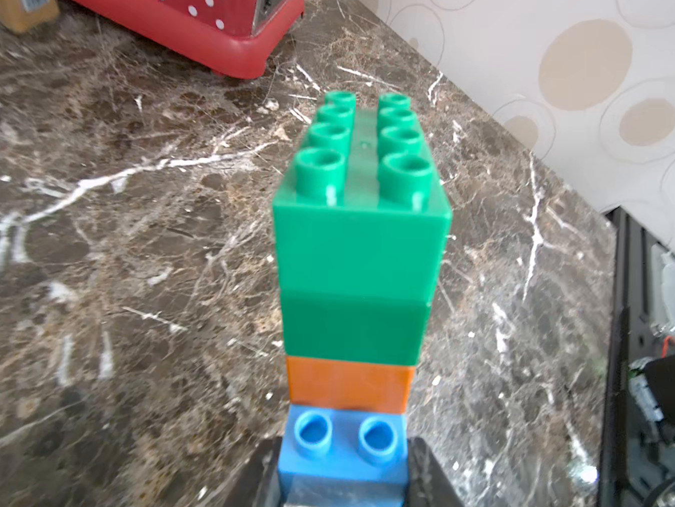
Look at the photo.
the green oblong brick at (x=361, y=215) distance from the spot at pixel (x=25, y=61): 31.4 centimetres
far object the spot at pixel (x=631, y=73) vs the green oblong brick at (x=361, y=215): the spot at pixel (x=631, y=73)
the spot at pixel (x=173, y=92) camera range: 28.2 centimetres
